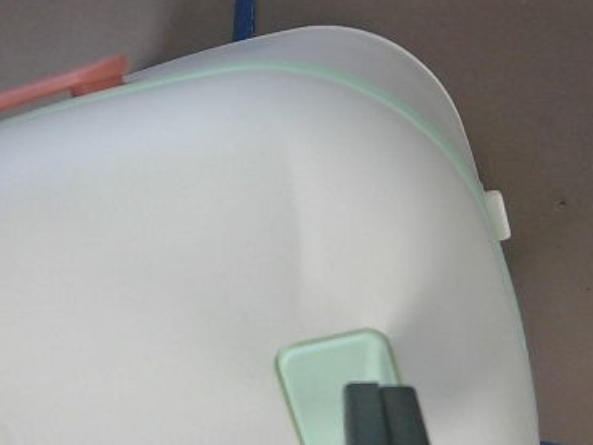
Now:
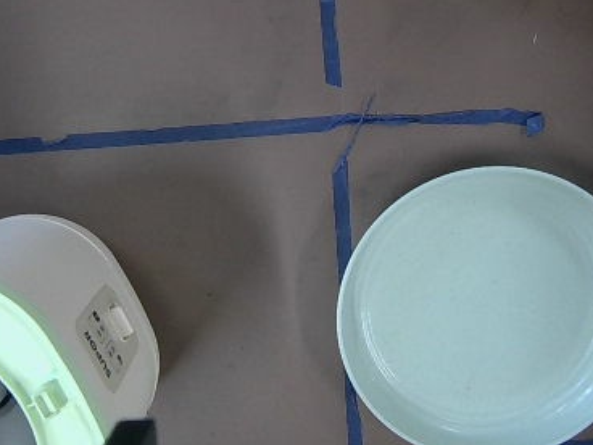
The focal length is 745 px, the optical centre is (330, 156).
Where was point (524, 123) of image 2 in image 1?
out of view
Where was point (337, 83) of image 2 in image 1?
out of view
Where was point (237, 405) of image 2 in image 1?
[553, 364]
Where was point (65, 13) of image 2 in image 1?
out of view
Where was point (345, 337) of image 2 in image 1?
out of view
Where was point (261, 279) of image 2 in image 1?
out of view
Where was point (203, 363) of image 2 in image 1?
[523, 297]
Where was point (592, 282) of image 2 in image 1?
out of view
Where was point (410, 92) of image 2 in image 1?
out of view
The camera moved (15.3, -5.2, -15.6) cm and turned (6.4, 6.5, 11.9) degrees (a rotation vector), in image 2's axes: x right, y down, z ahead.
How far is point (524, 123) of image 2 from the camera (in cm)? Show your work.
In image 1: out of view, so can't triangulate
Depth by eye ≈ 47.9 cm
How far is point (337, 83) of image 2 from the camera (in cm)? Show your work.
In image 1: out of view, so can't triangulate
Depth by eye ≈ 47.4 cm
